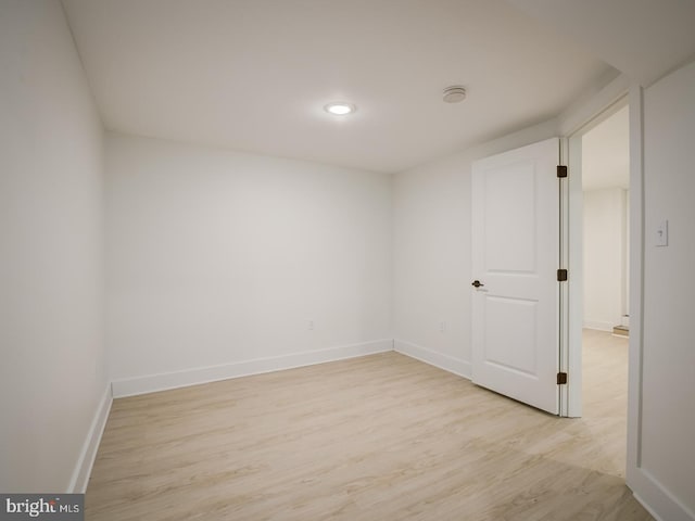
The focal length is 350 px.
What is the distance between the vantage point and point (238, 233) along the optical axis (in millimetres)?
3635

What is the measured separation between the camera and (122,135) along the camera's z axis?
10.2 feet

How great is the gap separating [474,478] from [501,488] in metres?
0.14

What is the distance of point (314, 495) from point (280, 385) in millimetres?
1643

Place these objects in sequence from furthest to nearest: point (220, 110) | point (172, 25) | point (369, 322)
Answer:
point (369, 322), point (220, 110), point (172, 25)

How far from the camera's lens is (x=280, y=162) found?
386 cm

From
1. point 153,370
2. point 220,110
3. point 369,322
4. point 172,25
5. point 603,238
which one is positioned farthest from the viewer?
point 603,238

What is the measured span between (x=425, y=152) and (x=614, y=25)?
7.91 ft

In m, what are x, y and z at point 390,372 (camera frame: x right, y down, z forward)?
(0.46, 1.22, 3.73)

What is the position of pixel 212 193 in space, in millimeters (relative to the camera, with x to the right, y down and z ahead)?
(-1371, -677, 3502)

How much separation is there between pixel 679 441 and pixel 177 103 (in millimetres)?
3454

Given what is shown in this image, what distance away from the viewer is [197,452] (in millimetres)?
2203

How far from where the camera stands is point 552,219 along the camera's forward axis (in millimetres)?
2697

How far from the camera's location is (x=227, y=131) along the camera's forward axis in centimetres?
304

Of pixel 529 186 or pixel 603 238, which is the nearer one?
pixel 529 186

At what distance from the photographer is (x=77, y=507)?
1381 millimetres

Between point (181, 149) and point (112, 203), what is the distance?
801mm

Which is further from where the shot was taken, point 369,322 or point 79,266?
point 369,322

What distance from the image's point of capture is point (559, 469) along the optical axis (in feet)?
6.61

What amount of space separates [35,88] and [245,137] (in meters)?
2.02

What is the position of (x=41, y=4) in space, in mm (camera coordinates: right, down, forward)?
(-1120, -937, 1266)

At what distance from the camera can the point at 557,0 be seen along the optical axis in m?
1.19

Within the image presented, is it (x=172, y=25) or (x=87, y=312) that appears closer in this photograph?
(x=172, y=25)
